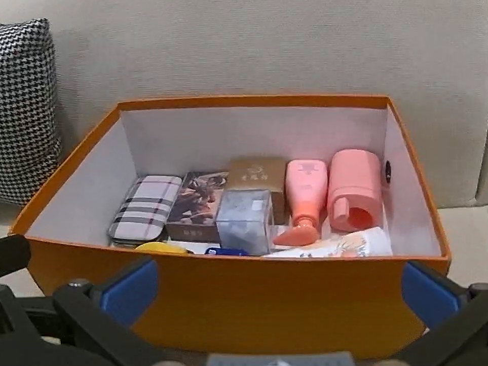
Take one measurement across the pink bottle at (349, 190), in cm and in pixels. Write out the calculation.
Actual size ≈ 4.8 cm
Opposite edges: (329, 191), (380, 189)
Size in pixels = √((380 − 329)² + (191 − 189)²) = 51 px
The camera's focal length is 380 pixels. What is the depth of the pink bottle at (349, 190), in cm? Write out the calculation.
Distance = focal length × actual size ÷ size in pixels = 380 × 4.8 ÷ 51 = 35.8 cm
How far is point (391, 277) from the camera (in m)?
0.200
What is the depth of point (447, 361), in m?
0.061
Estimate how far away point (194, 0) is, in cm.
34.4
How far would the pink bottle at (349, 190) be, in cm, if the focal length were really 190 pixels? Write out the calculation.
Distance = focal length × actual size ÷ size in pixels = 190 × 4.8 ÷ 51 = 17.9 cm
